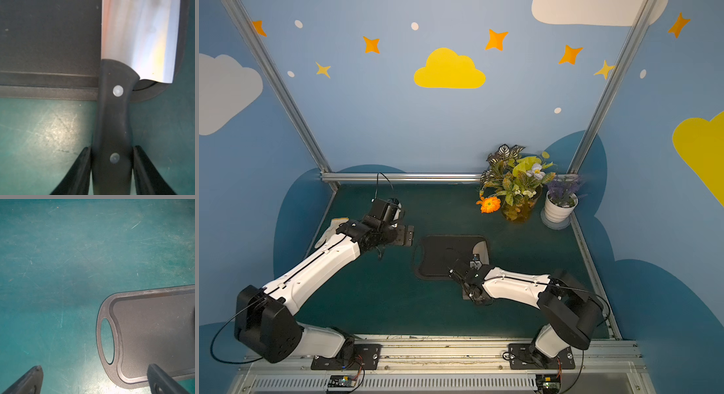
* **alignment offset from the gripper's centerline to the board at <21, 42>:** Left: 7.8 cm, up: 8.4 cm.
